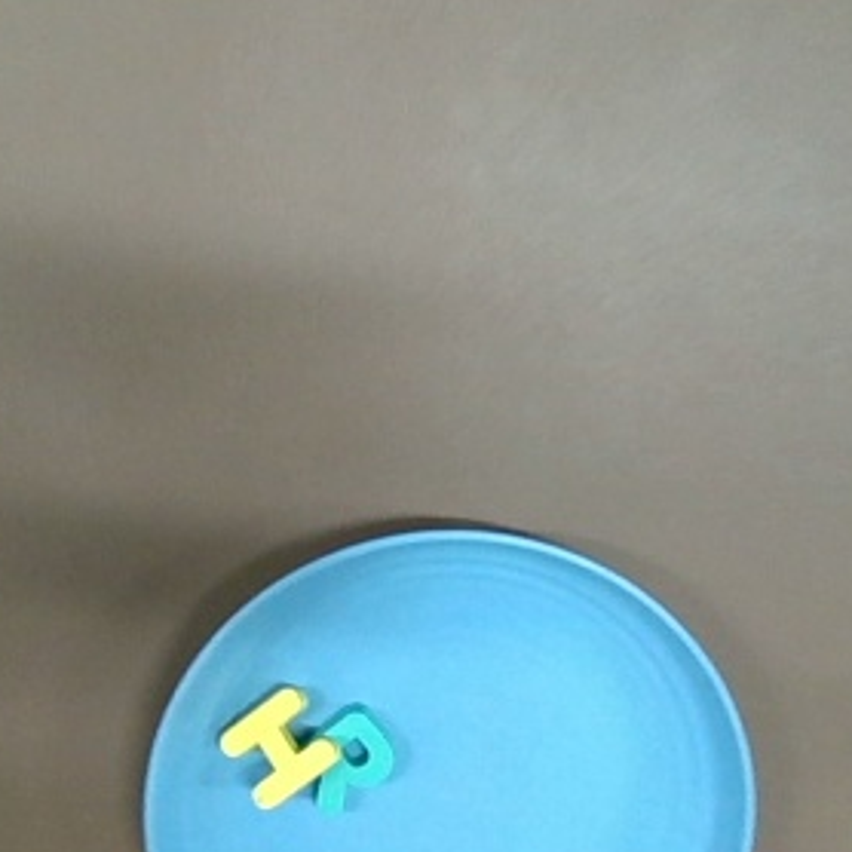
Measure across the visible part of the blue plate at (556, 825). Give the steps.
Real size ≈ 19.6 cm
Opposite edges: (145, 809), (752, 809)
Size in the image = 752 − 145 = 607 px
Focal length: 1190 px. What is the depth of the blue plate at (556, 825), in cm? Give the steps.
Depth = focal length × real size ÷ size in the image = 1190 × 19.6 ÷ 607 = 38.4 cm
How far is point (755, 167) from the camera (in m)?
0.36
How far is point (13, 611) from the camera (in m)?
0.39
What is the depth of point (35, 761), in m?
0.40
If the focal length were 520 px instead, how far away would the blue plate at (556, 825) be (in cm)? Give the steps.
Depth = focal length × real size ÷ size in the image = 520 × 19.6 ÷ 607 = 16.8 cm
